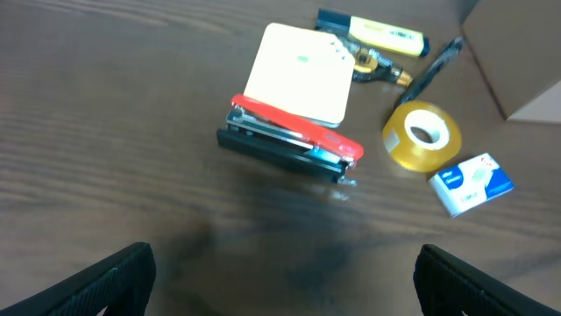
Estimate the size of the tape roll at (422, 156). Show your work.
Physical size ≈ 5.2 cm
Edge pixels: (392, 115), (449, 158)
Apparent size = sqrt((449 - 392)^2 + (158 - 115)^2) = 71 px
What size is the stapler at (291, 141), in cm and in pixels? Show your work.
Physical size ≈ 9.6 cm
Edge pixels: (226, 118), (355, 164)
Apparent size = sqrt((355 - 226)^2 + (164 - 118)^2) = 137 px
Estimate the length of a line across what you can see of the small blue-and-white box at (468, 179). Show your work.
Physical size ≈ 3.1 cm
Edge pixels: (461, 162), (480, 203)
Apparent size = sqrt((480 - 461)^2 + (203 - 162)^2) = 45 px
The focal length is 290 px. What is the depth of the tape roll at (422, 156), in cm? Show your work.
Depth = focal length * physical size / apparent size = 290 * 5.2 / 71 = 21.2 cm
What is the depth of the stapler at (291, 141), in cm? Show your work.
Depth = focal length * physical size / apparent size = 290 * 9.6 / 137 = 20.3 cm
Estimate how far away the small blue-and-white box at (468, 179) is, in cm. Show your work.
Depth = focal length * physical size / apparent size = 290 * 3.1 / 45 = 20.0 cm
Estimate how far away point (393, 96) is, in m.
0.254
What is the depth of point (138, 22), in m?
0.265
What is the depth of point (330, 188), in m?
0.204
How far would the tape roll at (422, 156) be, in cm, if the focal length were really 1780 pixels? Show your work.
Depth = focal length * physical size / apparent size = 1780 * 5.2 / 71 = 130.4 cm
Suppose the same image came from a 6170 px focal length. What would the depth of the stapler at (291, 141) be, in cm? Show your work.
Depth = focal length * physical size / apparent size = 6170 * 9.6 / 137 = 432.4 cm
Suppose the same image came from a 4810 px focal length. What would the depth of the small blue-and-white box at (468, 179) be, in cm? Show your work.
Depth = focal length * physical size / apparent size = 4810 * 3.1 / 45 = 331.4 cm
